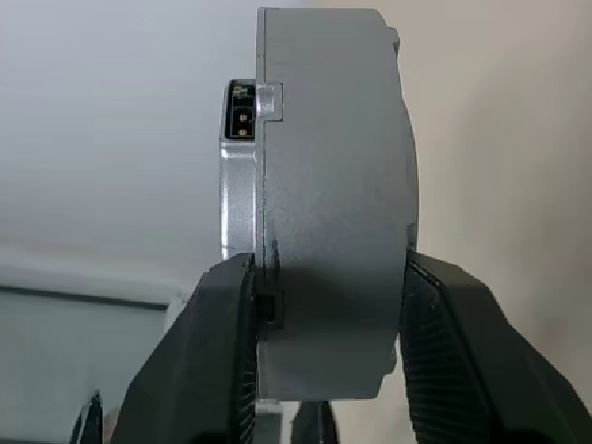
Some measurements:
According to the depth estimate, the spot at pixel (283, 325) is 9.3 cm from the camera.
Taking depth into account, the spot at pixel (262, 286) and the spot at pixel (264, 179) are 1.8 cm apart.
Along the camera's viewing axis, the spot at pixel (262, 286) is 9.0 cm out.
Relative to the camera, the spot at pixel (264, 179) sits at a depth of 9.2 cm.
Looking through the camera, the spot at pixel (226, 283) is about 7.9 cm away.
